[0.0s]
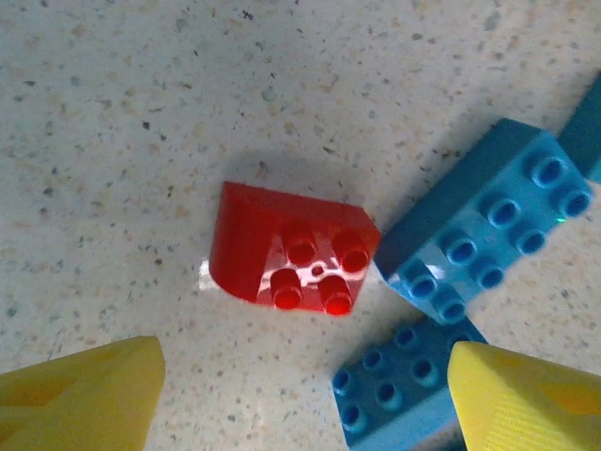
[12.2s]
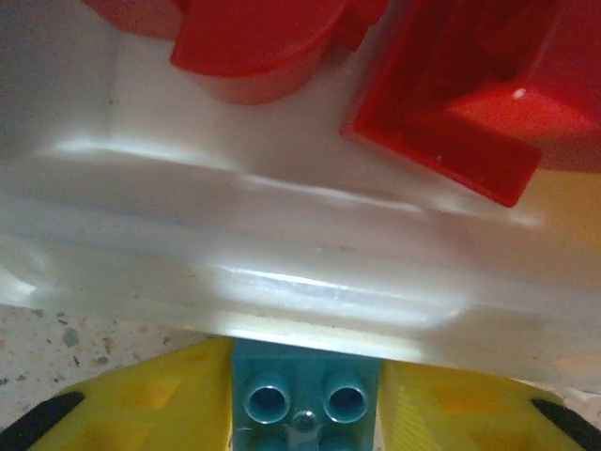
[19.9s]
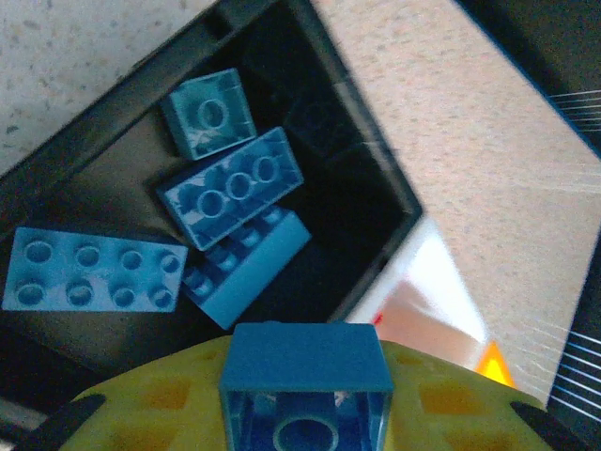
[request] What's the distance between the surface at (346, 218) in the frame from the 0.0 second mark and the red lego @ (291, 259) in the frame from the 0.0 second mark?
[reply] 2.3 centimetres
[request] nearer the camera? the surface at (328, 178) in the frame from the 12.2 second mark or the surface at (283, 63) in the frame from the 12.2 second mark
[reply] the surface at (283, 63) in the frame from the 12.2 second mark
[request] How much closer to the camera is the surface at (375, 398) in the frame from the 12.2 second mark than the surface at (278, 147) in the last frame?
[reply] 10.0 centimetres
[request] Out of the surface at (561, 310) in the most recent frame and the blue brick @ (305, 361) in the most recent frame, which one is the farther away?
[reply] the surface at (561, 310) in the most recent frame
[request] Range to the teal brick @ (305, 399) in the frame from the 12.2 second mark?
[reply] 7.9 centimetres
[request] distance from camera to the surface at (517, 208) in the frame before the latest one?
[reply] 8.8 centimetres
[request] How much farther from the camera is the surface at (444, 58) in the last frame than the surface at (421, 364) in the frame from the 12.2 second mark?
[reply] 20.4 centimetres
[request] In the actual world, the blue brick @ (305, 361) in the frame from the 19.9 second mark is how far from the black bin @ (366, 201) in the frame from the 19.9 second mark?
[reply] 11.7 centimetres
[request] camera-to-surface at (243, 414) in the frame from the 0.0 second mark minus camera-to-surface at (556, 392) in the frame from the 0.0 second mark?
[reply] 9.5 centimetres
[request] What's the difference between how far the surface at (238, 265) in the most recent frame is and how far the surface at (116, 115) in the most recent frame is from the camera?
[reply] 8.0 centimetres
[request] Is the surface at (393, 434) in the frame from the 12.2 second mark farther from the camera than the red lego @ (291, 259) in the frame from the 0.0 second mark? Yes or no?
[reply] no
